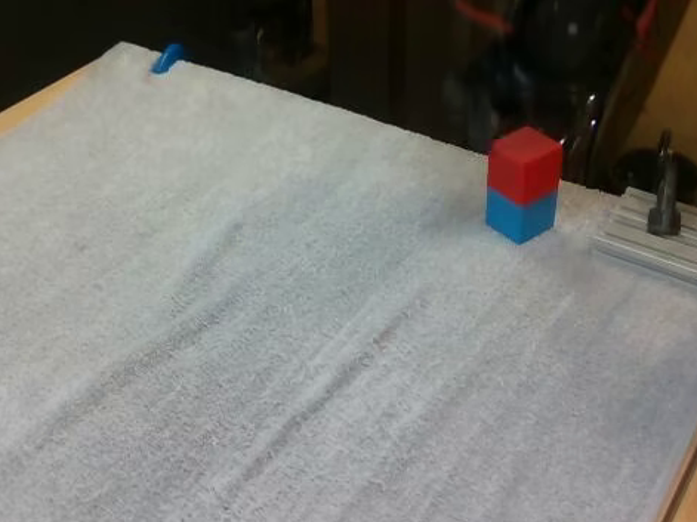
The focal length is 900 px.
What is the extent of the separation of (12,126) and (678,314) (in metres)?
0.648

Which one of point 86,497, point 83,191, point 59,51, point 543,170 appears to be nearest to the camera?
point 86,497

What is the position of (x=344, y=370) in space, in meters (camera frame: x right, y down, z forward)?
(-0.003, 0.076, 0.627)

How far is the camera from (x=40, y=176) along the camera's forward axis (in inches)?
32.83

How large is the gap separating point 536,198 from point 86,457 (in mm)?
378

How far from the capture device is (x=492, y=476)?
1.803ft

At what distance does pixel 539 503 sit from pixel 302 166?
40.9cm

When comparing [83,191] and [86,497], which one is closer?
[86,497]

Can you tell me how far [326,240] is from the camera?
2.444 ft

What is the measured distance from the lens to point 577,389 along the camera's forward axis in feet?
1.980

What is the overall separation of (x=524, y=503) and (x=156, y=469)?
0.227 metres

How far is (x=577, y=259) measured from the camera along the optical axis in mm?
712

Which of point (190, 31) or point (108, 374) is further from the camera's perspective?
point (190, 31)

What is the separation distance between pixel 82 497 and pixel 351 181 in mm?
379

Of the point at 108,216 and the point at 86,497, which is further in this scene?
the point at 108,216

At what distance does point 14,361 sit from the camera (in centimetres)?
64.2

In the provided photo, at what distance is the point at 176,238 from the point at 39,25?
0.633 meters

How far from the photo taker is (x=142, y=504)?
0.543 meters

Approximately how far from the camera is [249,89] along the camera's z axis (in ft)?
3.135

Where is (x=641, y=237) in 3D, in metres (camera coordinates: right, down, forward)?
(0.225, -0.018, 0.696)

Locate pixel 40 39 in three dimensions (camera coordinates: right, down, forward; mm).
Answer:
(-421, -304, 1245)

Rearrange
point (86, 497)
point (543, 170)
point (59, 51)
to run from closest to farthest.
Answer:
point (86, 497)
point (543, 170)
point (59, 51)

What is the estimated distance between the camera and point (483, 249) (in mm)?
731
